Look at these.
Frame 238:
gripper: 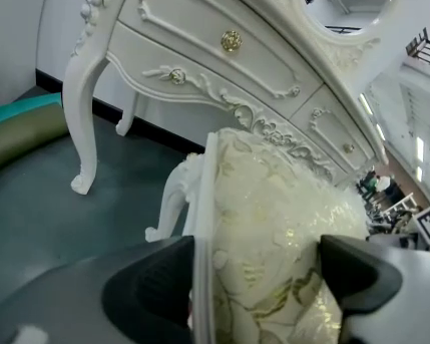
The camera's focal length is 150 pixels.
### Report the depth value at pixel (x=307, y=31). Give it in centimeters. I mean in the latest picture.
~15.5 cm

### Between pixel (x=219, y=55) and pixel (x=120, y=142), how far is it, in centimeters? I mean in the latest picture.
~73.9 cm

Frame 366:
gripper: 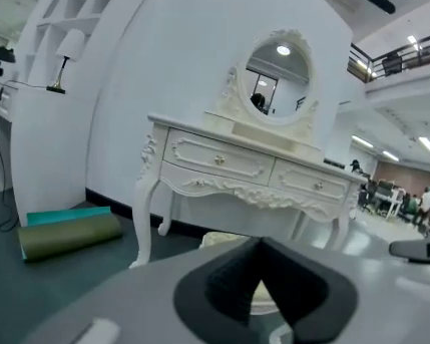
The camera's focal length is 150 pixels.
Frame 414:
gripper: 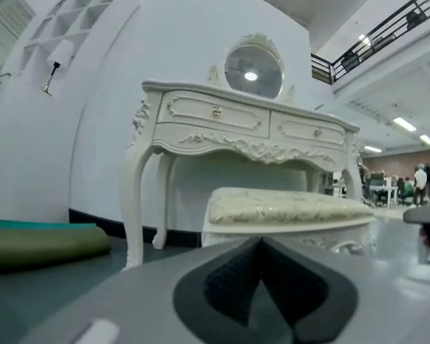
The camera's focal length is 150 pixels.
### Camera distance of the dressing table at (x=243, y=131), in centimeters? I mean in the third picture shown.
~50.8 cm

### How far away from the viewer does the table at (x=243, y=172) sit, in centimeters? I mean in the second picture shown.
~53.8 cm

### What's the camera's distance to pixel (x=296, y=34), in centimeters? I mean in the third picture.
~93.9 cm

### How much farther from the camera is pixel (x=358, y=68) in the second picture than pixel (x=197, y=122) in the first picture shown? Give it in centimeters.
111.6 cm

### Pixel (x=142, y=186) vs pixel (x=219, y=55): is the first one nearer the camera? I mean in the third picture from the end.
No

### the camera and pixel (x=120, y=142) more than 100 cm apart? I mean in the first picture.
No

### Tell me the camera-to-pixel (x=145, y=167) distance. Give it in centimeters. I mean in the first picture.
~76.1 cm

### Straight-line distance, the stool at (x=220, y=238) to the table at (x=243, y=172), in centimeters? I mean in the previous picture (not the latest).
~28.3 cm

